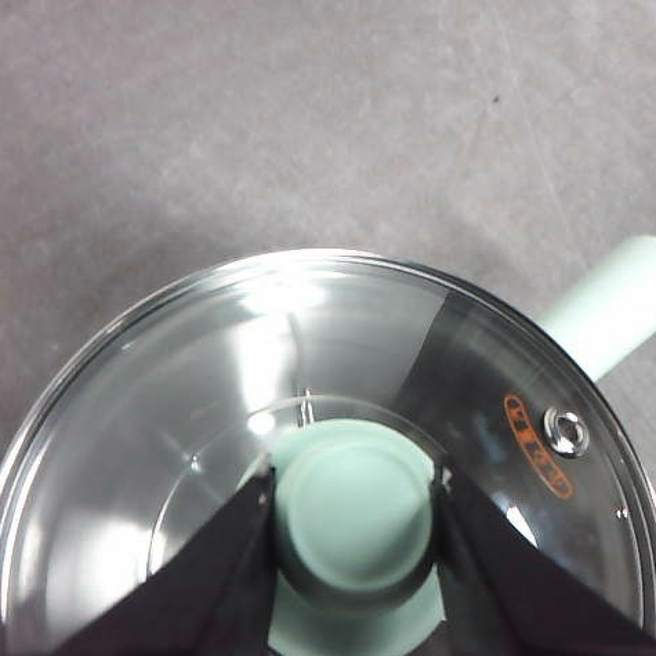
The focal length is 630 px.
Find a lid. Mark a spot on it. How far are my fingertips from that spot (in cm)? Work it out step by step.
Where the fingertips would meet: at (360, 482), depth ≈ 12.3 cm
Lid: at (221, 372), depth ≈ 18.1 cm
Ahead = object depth - fingertip depth = 18.1 - 12.3 = 5.8 cm
Right of the fingertips ≈ -4.0 cm
Down from the fingertips ≈ -1.8 cm
Distance = sqrt(ahead^2 + right^2 + down^2) = sqrt(5.8^2 + (-4.0)^2 + (-1.8)^2) = 7.3 cm
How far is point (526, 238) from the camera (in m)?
0.364
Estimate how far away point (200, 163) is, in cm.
35.9
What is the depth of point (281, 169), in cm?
36.3
